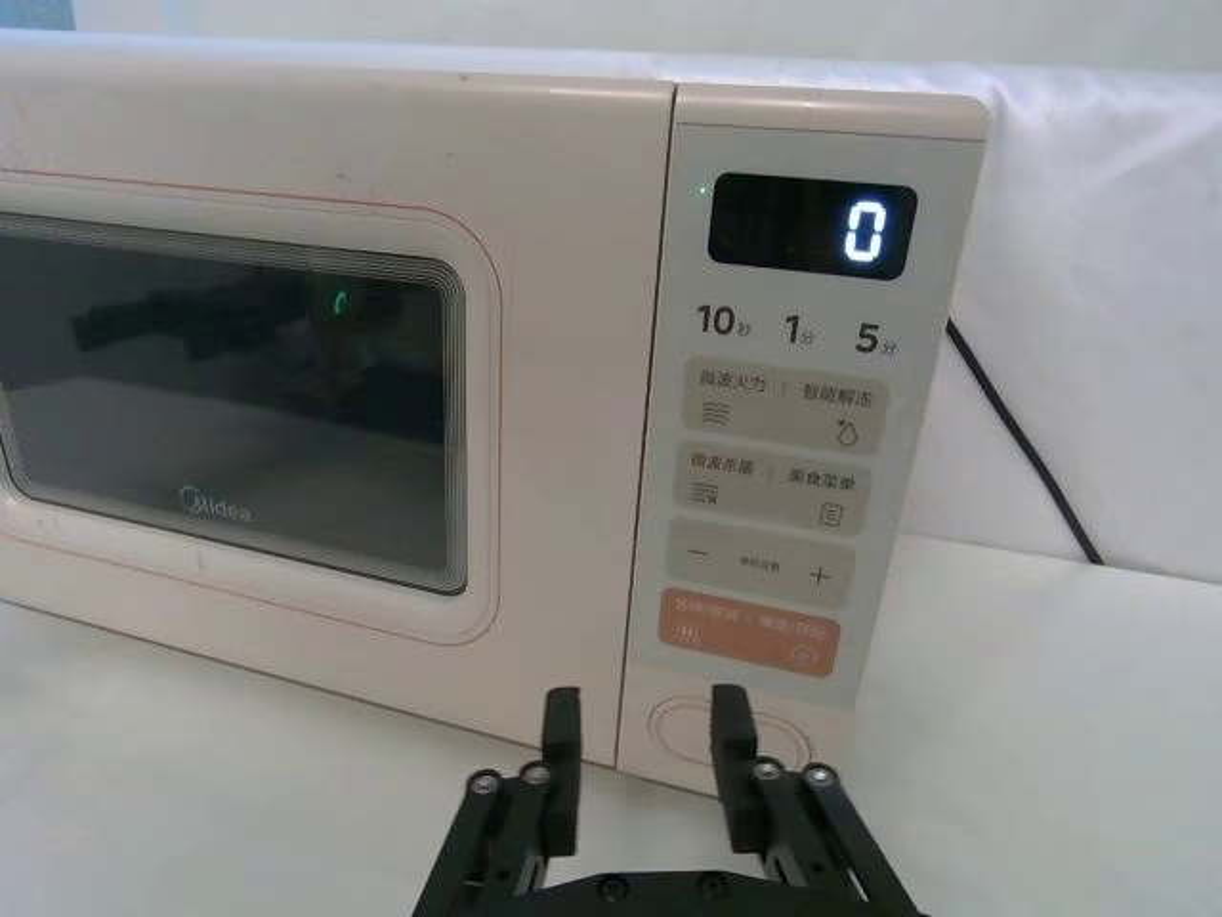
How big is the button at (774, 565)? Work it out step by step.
Real size: about 5.8 cm
Edge pixels: (668, 546), (850, 580)
Size in the image = sqrt((850 - 668)^2 + (580 - 546)^2) = 185 px
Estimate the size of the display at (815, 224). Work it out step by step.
Real size: about 5.2 cm
Edge pixels: (713, 215), (910, 234)
Size in the image = sqrt((910 - 713)^2 + (234 - 215)^2) = 198 px
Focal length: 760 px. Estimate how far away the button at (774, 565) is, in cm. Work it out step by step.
Distance = focal length * real size / size in the image = 760 * 5.8 / 185 = 23.8 cm
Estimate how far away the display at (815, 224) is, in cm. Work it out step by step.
Distance = focal length * real size / size in the image = 760 * 5.2 / 198 = 20.0 cm
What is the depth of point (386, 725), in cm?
32.2
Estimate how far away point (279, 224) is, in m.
0.245
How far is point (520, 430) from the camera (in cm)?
24.8
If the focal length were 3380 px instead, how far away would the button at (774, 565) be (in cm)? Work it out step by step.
Distance = focal length * real size / size in the image = 3380 * 5.8 / 185 = 106.0 cm
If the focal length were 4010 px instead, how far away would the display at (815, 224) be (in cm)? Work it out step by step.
Distance = focal length * real size / size in the image = 4010 * 5.2 / 198 = 105.3 cm
